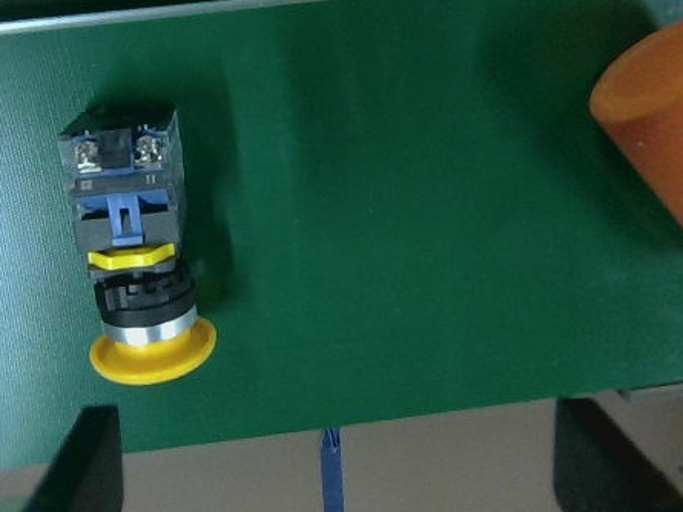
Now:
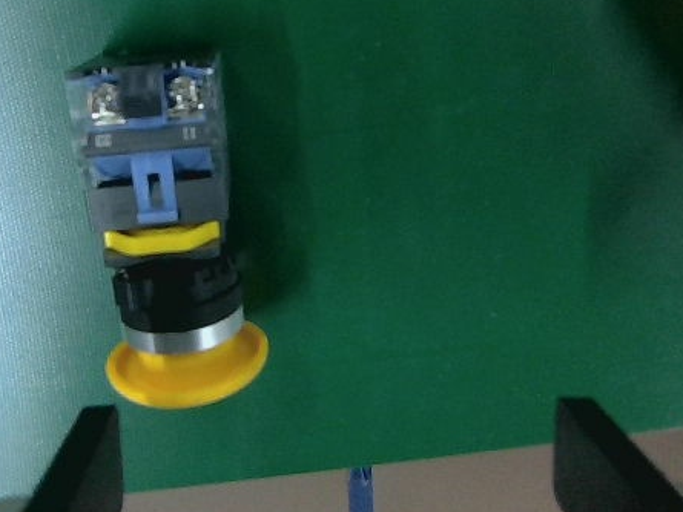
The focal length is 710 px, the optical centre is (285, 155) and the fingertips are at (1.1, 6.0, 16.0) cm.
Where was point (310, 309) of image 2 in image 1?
[250, 306]
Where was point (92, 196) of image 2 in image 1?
[78, 226]
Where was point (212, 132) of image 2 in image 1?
[168, 178]
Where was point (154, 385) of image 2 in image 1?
[126, 367]
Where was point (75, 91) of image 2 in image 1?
[66, 148]
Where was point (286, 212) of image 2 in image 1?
[231, 230]
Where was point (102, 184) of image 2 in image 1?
[85, 216]
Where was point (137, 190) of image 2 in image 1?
[112, 221]
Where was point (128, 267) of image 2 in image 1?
[105, 278]
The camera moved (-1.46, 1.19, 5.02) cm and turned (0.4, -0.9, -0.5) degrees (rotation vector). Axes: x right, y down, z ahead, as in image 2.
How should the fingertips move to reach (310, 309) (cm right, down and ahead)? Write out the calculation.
In image 1: (250, 306)
Lens distortion: small
Corrected for the turn = (250, 306) rotated by (-0.4, 0.9, 0.5) degrees = (260, 311)
Parallax in x = 260 - 310 = -50 px
Pixels from centre = 260 - 285 = -25 px
Depth = (focal length * move right - pixels from centre * move ahead) / parallax = (710 * (-1.46) - (-25) * 5.02) / (-50) = (-1036.6 - (-125.5)) / (-50) = -911.1 / (-50) = 18.2 cm
Right of the camera = (x - centre x) * depth / focal length = (310 - 285) * 18.2 / 710 = 0.6 cm
Down from the camera = (y - centre y) * depth / focal length = (309 - 155) * 18.2 / 710 = 3.9 cm
From the fingertips = (right, down, depth) - fingertips = (0.6, 3.9, 18.2) - (1.1, 6.0, 16.0) = (-0.5, -2.1, 2.2) cm
Between the fingers? no
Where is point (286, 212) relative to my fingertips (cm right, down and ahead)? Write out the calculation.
In image 1: (231, 230)
Lens distortion: small
Corrected for the turn = (231, 230) rotated by (-0.4, 0.9, 0.5) degrees = (241, 235)
Parallax in x = 241 - 286 = -45 px
Pixels from centre = 241 - 285 = -44 px
Depth = (focal length * move right - pixels from centre * move ahead) / parallax = (710 * (-1.46) - (-44) * 5.02) / (-45) = (-1036.6 - (-220.88)) / (-45) = -815.72 / (-45) = 18.1 cm
Right of the camera = (x - centre x) * depth / focal length = (286 - 285) * 18.1 / 710 = 0.0 cm
Down from the camera = (y - centre y) * depth / focal length = (212 - 155) * 18.1 / 710 = 1.5 cm
From the fingertips = (right, down, depth) - fingertips = (0.0, 1.5, 18.1) - (1.1, 6.0, 16.0) = (-1.1, -4.5, 2.1) cm
Between the fingers? no
